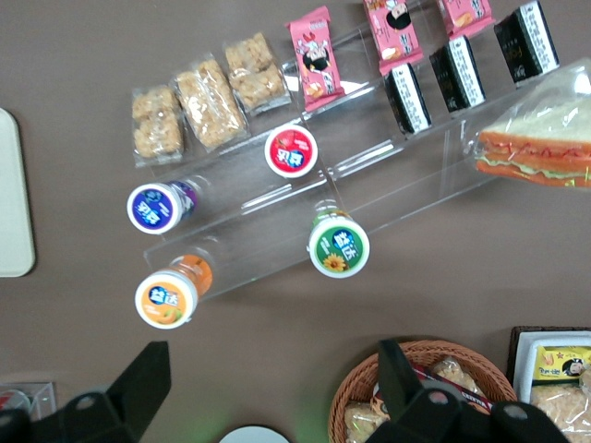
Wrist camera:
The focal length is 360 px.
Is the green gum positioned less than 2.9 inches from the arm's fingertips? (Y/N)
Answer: N
